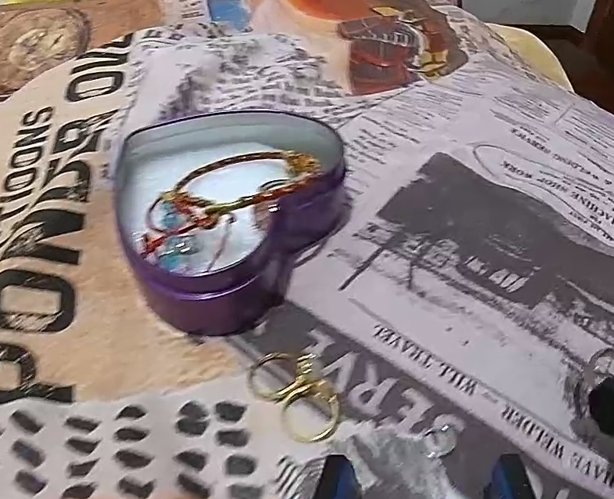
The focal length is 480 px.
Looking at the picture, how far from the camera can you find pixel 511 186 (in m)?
0.218

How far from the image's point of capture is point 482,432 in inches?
5.27

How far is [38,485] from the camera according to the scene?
119 mm

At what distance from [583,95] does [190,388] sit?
186.3 cm

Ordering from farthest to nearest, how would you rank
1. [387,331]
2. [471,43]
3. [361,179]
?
1. [471,43]
2. [361,179]
3. [387,331]

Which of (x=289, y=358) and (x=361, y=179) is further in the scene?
(x=361, y=179)

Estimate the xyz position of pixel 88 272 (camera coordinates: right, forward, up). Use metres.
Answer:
(-0.096, 0.195, -0.005)

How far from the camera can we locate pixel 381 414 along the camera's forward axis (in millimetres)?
145

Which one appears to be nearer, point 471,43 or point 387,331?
point 387,331

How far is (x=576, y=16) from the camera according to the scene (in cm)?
181.3

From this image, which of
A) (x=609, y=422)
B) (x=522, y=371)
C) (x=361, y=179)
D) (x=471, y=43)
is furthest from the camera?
(x=471, y=43)

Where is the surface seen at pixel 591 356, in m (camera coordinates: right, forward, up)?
(0.100, 0.147, -0.036)

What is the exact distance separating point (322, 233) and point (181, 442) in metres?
0.105

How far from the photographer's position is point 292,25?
50.2 centimetres

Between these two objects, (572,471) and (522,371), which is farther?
(522,371)

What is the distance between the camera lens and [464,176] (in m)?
0.226

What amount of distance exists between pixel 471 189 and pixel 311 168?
0.078 meters

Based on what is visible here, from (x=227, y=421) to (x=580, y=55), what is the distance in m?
2.269

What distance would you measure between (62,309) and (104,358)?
3.1 centimetres

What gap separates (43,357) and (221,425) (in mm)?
77

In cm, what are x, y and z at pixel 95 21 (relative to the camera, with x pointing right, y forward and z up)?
(-25.9, 48.2, 27.2)

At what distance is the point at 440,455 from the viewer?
13.1 cm

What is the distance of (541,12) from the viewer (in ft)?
5.866
